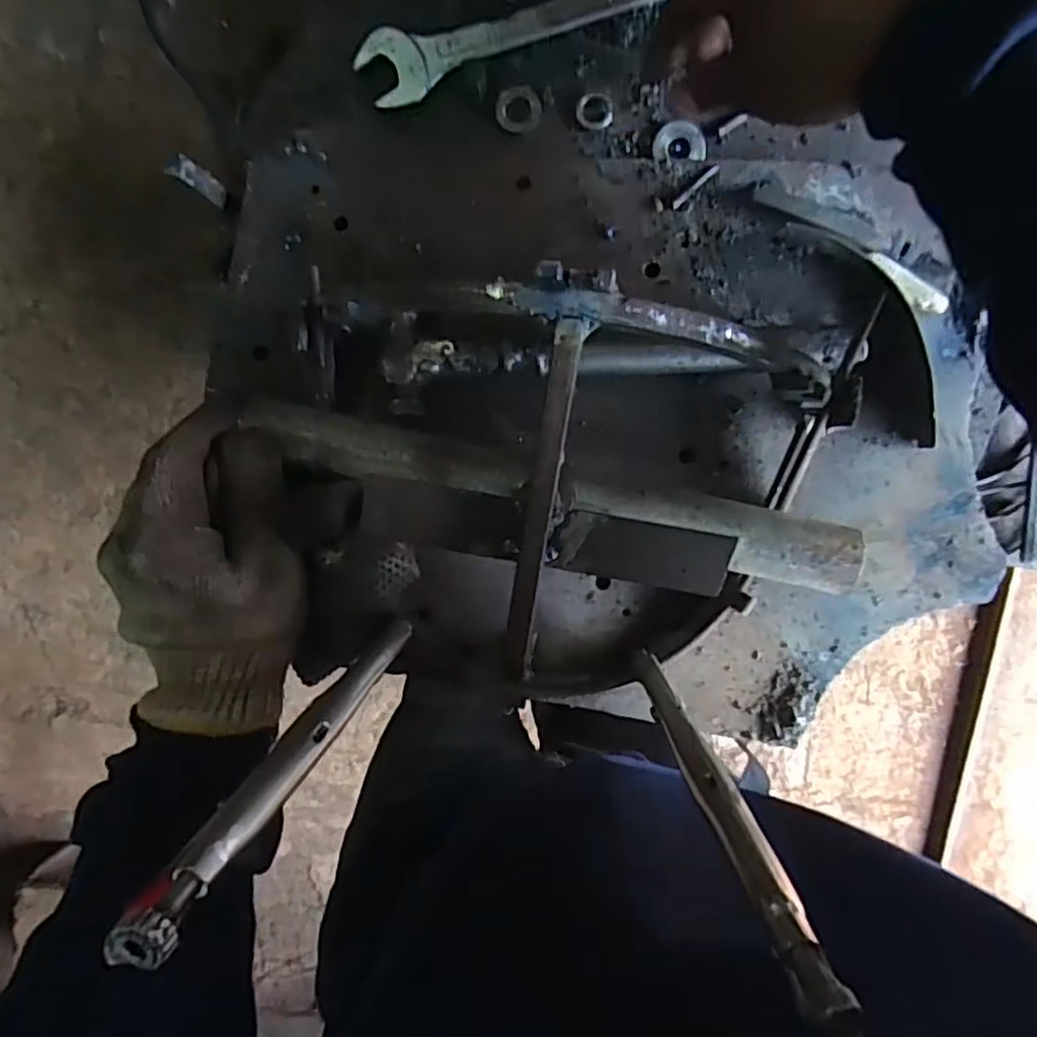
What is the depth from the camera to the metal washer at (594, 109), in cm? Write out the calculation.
Edges: (594, 92), (594, 131)
True size across the line of sight ≈ 2.1 cm
Apparent size = 131 - 92 = 39 px
Focal length ≈ 680 px
Distance from the camera = focal length × true size / apparent size = 680 × 2.1 / 39 = 36.6 cm
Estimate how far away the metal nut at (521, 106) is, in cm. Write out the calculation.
Edges: (518, 85), (518, 134)
True size across the line of sight ≈ 2.6 cm
Apparent size = 134 - 85 = 49 px
Distance from the camera = focal length × true size / apparent size = 680 × 2.6 / 49 = 36.1 cm
